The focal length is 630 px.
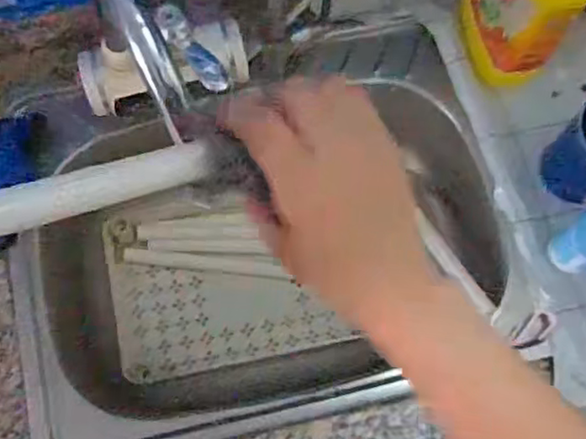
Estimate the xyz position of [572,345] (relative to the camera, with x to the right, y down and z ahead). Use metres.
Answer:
(0.281, 0.127, 0.643)

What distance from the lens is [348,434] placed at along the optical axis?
0.59 metres

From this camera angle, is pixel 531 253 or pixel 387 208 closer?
pixel 531 253

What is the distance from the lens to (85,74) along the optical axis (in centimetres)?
60.4

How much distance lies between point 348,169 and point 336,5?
211 mm

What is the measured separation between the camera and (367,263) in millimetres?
738

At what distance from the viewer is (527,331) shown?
0.63 metres

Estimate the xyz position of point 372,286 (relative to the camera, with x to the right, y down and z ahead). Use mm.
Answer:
(92, 78, 734)

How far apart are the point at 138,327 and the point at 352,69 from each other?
39.5cm

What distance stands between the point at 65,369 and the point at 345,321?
312 millimetres

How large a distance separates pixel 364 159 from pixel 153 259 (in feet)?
0.94

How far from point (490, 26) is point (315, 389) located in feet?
1.34

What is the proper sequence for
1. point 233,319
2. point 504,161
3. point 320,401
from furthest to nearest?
point 233,319, point 504,161, point 320,401

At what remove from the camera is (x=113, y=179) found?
28.8 centimetres

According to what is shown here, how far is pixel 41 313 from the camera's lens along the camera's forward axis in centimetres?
63.4

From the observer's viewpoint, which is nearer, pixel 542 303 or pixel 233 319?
pixel 542 303

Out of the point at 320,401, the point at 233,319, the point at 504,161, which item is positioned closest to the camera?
the point at 320,401

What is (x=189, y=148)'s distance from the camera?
0.30 m

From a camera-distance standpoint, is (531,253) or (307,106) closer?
(531,253)

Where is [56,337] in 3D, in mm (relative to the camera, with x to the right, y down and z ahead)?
(-237, 118, 628)

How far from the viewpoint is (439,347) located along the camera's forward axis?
68.8 cm

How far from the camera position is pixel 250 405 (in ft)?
2.02

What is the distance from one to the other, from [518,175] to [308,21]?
27.6 centimetres
